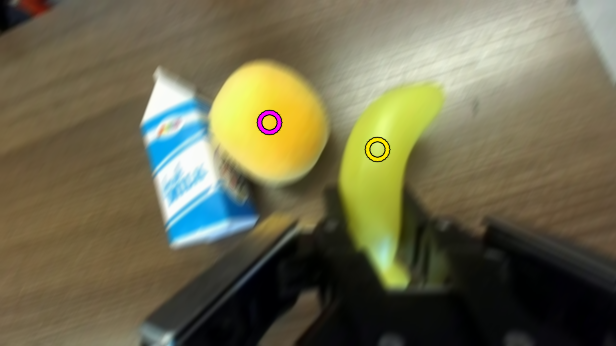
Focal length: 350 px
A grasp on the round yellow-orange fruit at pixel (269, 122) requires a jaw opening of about 6.5cm.
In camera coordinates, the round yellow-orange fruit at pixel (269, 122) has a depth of 17.4cm.
